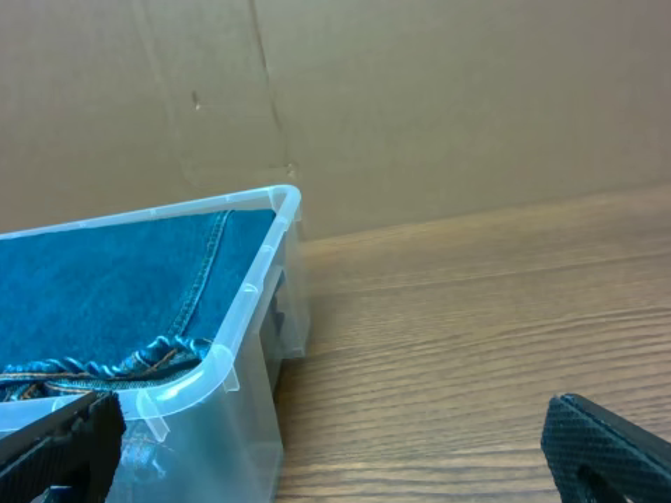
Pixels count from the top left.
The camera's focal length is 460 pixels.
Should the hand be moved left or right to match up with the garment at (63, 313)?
left
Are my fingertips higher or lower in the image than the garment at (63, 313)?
lower
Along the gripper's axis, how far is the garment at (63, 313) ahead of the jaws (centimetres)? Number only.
19.0
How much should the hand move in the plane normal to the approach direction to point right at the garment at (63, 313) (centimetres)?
left: 18.5, down: 9.6
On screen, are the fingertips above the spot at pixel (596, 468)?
yes
